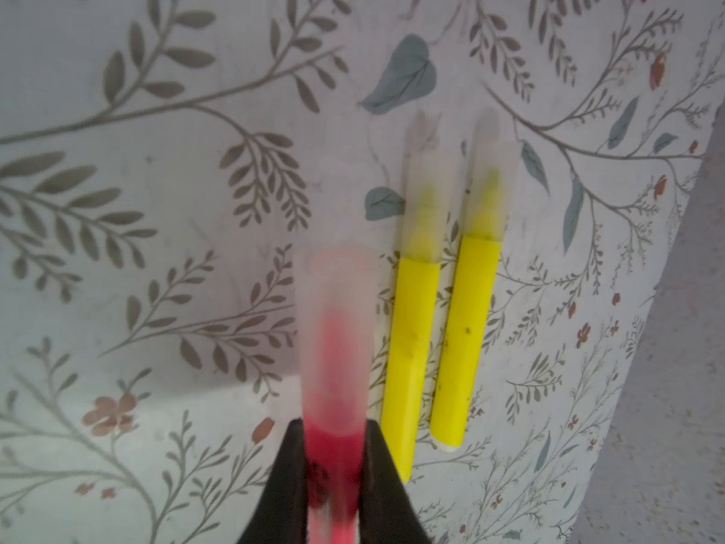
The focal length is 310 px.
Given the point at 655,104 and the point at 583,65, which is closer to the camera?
the point at 583,65

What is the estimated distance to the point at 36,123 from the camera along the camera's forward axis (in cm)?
5.9

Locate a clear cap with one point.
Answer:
(337,302)

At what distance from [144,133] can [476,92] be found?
114 mm

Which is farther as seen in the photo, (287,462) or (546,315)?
(546,315)

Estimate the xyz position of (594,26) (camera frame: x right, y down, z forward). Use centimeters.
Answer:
(10.4, -10.3, 14.4)

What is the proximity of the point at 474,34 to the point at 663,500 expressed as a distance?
0.43 m

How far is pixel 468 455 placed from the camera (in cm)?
19.0

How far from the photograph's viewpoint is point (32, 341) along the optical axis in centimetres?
6.8

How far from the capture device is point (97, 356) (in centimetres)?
7.6

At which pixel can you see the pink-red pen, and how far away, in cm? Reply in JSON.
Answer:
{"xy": [334, 447], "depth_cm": 7.2}

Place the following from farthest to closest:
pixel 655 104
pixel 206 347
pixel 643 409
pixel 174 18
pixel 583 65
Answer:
pixel 643 409
pixel 655 104
pixel 583 65
pixel 206 347
pixel 174 18

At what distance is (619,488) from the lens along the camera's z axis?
0.35 m

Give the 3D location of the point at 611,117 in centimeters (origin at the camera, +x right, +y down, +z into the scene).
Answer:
(13.0, -7.7, 17.1)

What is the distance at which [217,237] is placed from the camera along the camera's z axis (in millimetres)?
84

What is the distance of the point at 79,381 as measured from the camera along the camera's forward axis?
0.247 ft

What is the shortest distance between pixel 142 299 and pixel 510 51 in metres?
0.15

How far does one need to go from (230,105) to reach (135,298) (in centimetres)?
5.5

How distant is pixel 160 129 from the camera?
0.231 feet
